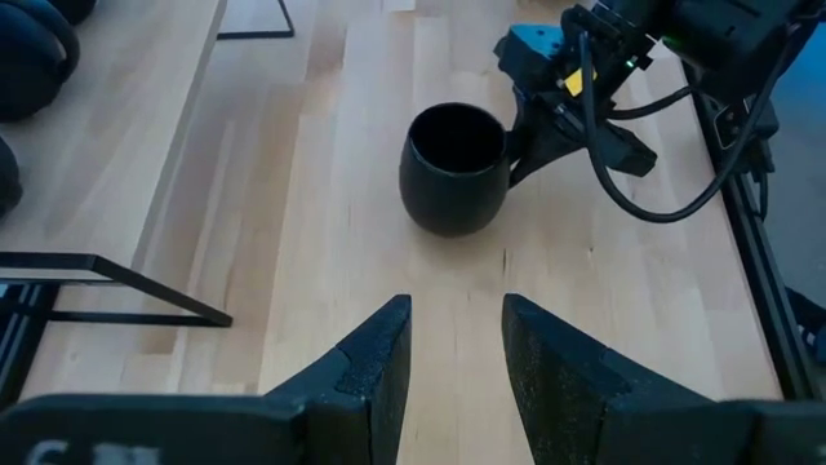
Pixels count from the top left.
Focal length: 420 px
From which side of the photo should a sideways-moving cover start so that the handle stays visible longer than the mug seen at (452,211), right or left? Right
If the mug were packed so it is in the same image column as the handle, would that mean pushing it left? Yes
